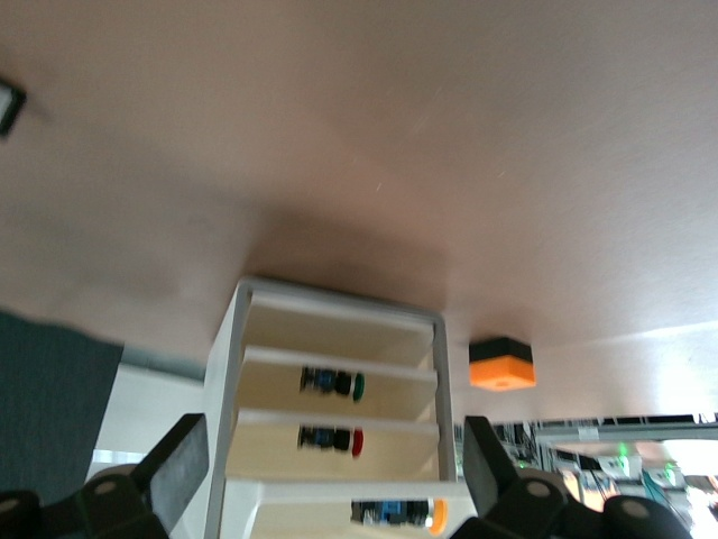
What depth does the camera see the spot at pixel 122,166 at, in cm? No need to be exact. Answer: 35
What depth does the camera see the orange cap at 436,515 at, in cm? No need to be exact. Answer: 37
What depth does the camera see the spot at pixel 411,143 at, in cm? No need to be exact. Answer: 31
